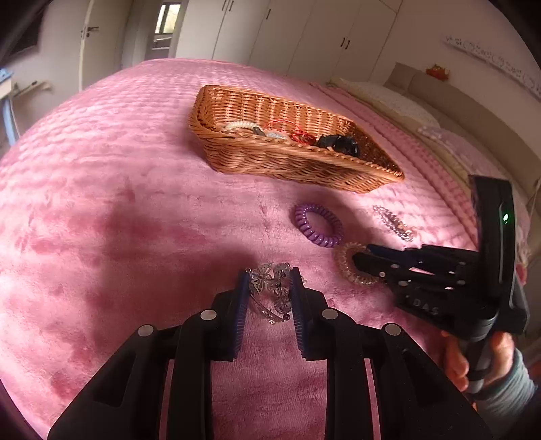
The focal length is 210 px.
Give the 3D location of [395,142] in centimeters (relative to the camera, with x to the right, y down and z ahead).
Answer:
(49.6, -32.3, 67.2)

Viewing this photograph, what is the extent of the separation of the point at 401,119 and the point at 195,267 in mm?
1143

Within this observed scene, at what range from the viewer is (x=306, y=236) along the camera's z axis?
185mm

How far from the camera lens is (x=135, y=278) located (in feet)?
0.370

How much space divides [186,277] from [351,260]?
0.144 meters

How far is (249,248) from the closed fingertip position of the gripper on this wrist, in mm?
37

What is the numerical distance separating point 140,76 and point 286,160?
64.9cm

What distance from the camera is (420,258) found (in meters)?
0.167

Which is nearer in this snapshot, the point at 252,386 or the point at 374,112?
the point at 252,386

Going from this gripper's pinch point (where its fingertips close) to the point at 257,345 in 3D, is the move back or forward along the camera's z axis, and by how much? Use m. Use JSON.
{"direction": "back", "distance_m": 0.019}

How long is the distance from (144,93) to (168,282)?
444mm

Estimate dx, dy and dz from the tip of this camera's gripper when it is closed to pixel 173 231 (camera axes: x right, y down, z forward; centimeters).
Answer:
(-7.4, -3.0, 1.7)

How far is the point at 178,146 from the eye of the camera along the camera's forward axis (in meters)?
0.223

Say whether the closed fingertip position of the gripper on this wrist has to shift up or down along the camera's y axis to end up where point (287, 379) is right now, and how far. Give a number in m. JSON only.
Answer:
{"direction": "down", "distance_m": 0.059}

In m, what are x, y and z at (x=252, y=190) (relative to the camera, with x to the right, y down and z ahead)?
(-0.018, -0.034, 0.209)

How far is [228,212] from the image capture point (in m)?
0.179

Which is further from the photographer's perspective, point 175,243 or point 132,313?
point 175,243

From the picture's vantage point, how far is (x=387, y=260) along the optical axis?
0.536 feet

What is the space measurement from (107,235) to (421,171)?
31.66 inches

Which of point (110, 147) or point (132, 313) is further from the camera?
point (110, 147)

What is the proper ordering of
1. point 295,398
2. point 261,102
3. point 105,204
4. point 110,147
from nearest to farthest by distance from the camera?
1. point 295,398
2. point 105,204
3. point 110,147
4. point 261,102

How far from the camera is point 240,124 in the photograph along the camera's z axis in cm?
26.7

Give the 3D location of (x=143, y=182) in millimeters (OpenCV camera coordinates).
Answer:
(-121, -40, 170)

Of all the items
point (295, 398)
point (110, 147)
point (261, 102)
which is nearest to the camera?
point (295, 398)

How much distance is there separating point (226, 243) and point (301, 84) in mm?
1193

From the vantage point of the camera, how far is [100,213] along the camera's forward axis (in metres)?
0.132

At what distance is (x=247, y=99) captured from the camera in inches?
11.34
